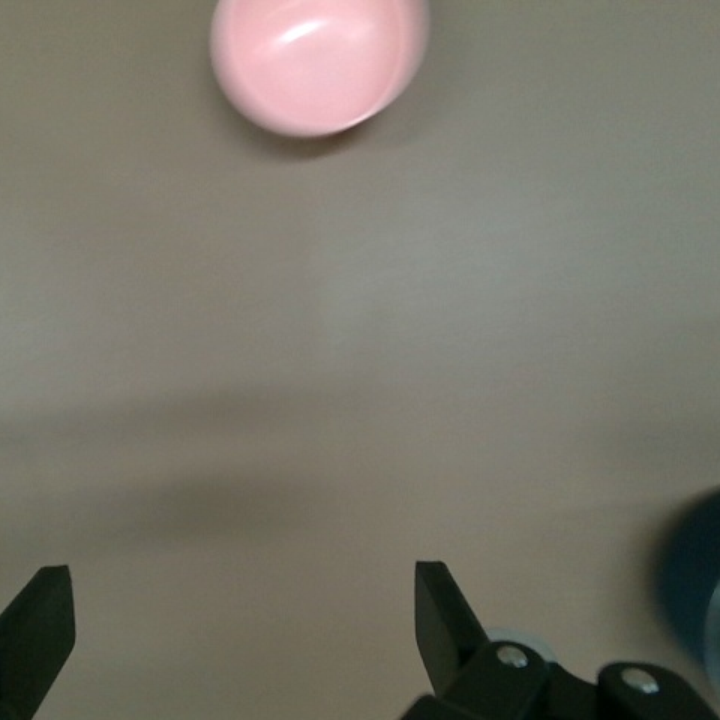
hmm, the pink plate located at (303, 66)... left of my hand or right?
right

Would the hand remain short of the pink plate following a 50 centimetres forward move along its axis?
no

